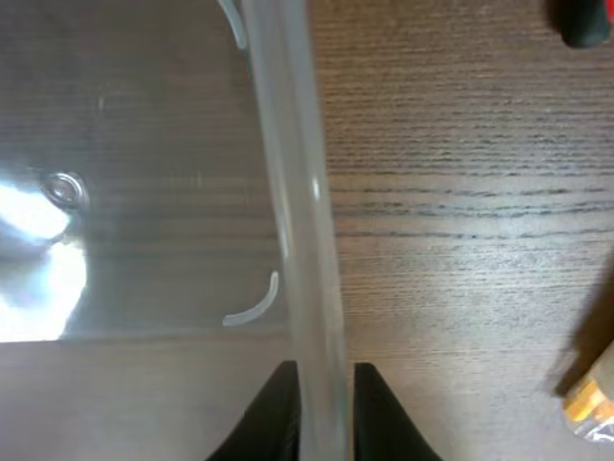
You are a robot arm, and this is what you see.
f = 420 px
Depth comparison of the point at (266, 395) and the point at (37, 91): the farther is the point at (37, 91).
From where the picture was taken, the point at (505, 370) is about 21.5 cm away.
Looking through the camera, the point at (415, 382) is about 22.2 cm away.
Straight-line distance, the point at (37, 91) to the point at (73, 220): 5.1 cm.
